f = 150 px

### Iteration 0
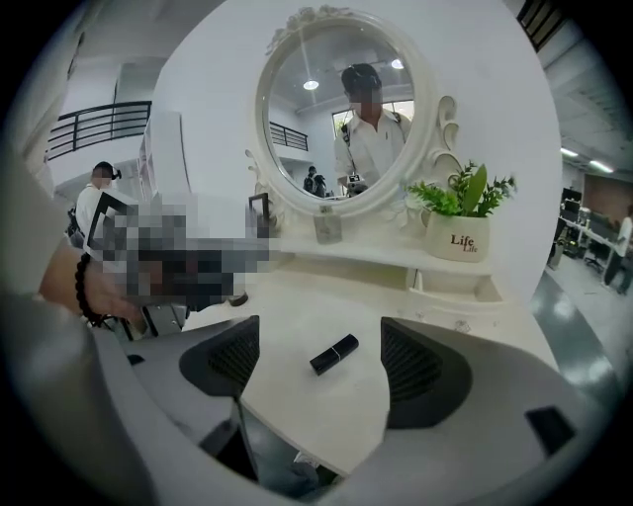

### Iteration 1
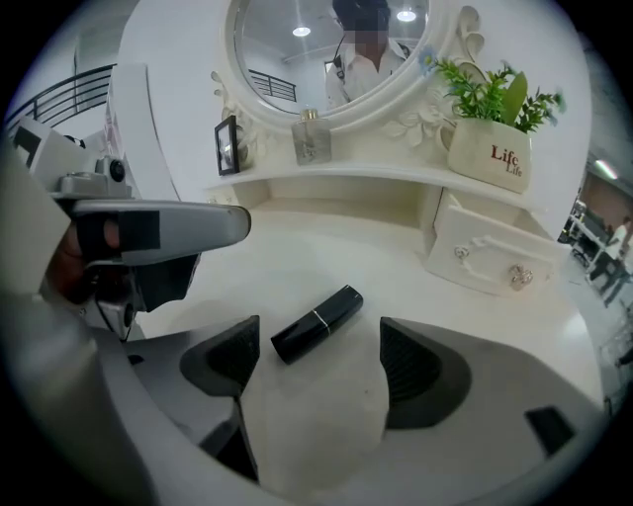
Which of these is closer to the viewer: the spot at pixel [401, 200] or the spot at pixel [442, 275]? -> spot at pixel [442, 275]
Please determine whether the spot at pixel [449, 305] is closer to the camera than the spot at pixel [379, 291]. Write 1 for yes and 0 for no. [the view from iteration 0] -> 1
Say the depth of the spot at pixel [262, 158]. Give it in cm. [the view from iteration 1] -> 35.6
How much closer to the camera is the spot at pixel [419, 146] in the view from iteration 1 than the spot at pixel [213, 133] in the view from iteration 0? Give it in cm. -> 36.9
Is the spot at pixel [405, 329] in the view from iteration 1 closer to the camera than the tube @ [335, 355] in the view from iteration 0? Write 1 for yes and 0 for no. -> 1
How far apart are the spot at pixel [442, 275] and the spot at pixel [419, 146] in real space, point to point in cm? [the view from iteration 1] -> 22.9
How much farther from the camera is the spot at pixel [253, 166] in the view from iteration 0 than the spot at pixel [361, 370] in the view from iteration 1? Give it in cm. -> 38.9
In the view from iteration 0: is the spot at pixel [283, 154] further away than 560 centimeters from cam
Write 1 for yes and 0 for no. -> 0
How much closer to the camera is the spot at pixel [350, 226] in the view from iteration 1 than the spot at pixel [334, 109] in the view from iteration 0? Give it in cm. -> 253.6
